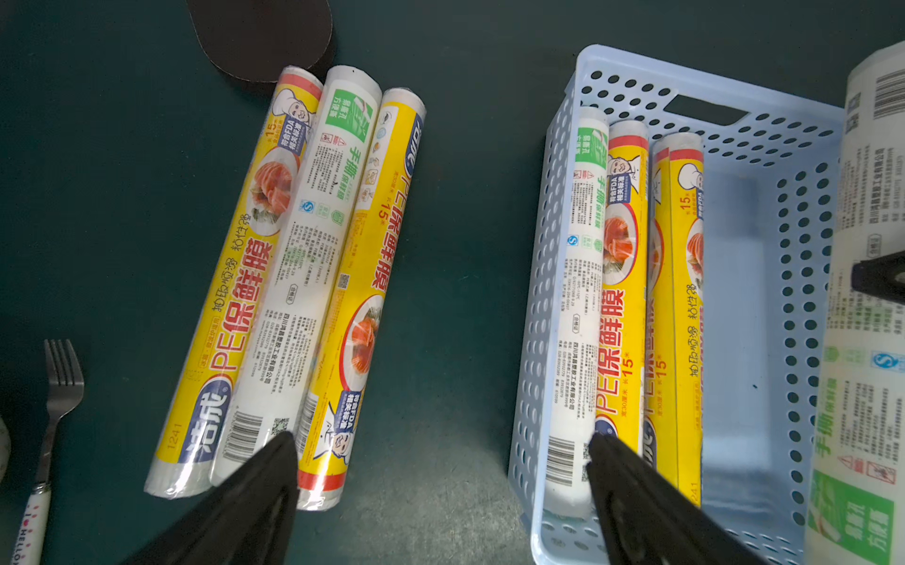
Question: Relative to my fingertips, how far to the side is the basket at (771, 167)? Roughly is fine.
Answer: 32 cm right

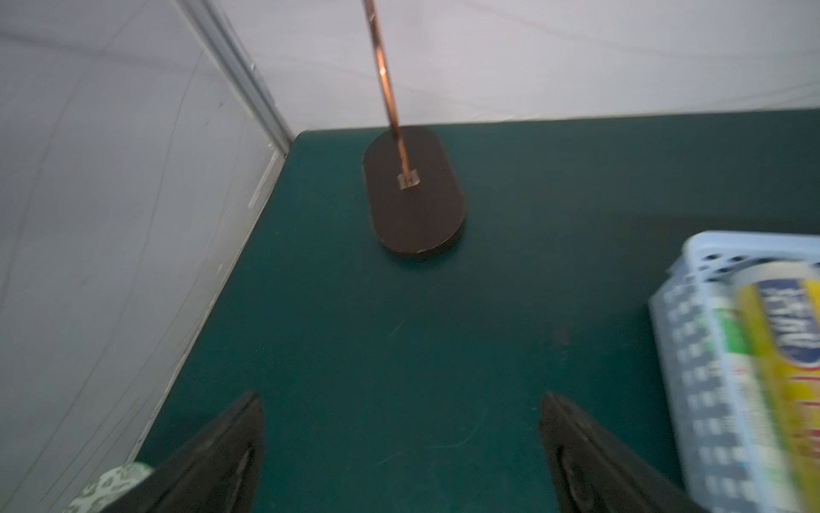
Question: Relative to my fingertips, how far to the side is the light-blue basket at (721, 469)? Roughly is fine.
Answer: 18 cm right

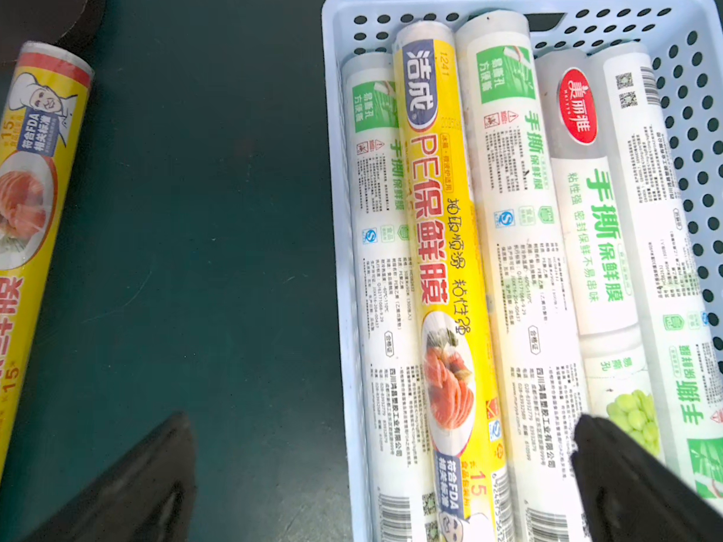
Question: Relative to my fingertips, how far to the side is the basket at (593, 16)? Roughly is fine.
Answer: 13 cm right

